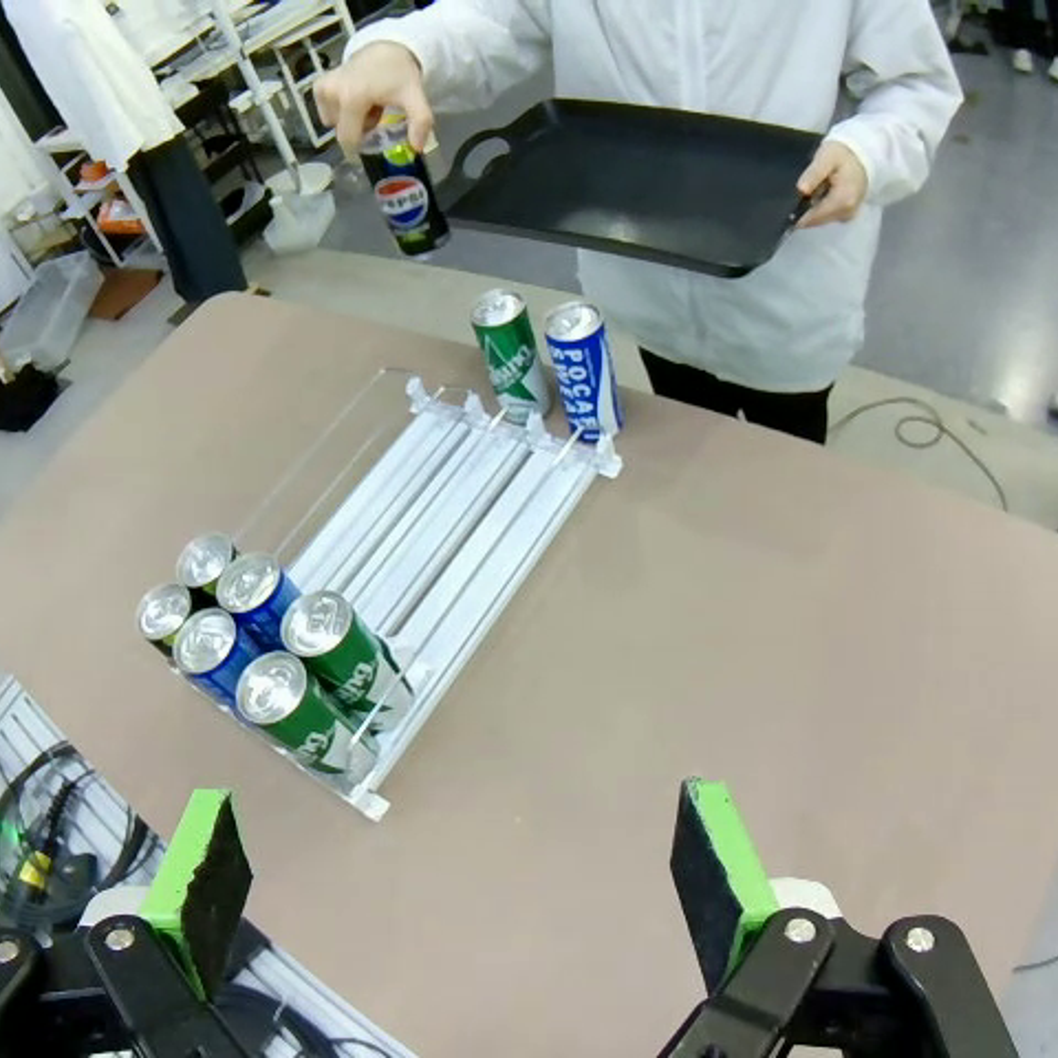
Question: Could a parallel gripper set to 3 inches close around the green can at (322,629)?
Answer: yes

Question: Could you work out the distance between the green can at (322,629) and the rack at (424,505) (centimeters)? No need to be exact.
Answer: 25 centimeters or so.

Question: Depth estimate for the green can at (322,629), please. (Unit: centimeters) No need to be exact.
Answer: Maybe 52 centimeters.

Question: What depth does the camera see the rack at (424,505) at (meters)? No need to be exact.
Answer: Roughly 0.74 meters from the viewpoint.

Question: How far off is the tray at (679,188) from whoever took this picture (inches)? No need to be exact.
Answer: It's roughly 25 inches from the lens.

